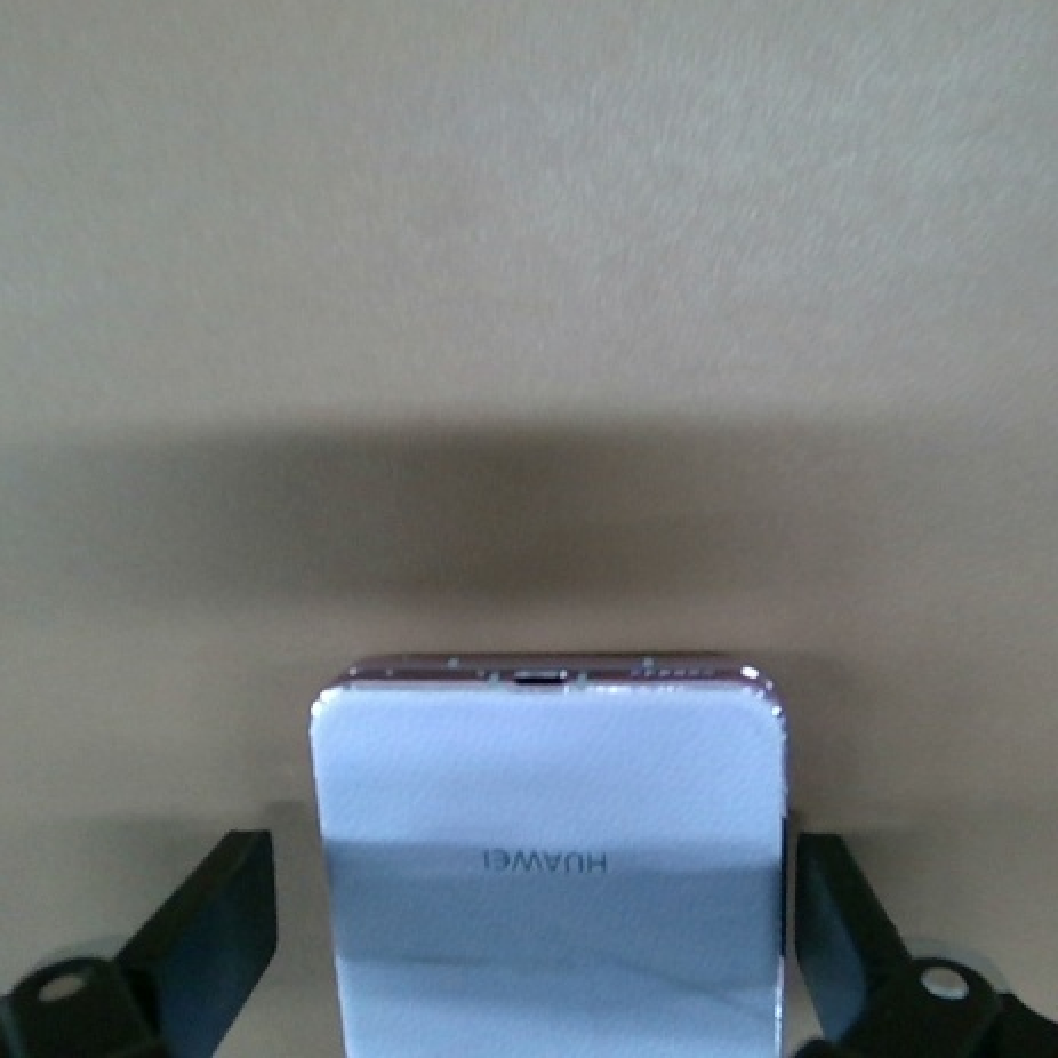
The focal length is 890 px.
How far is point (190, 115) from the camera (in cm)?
13.1
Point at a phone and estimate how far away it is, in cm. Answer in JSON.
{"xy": [551, 830], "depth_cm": 13.6}
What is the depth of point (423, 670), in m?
0.140
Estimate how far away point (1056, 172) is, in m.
0.129
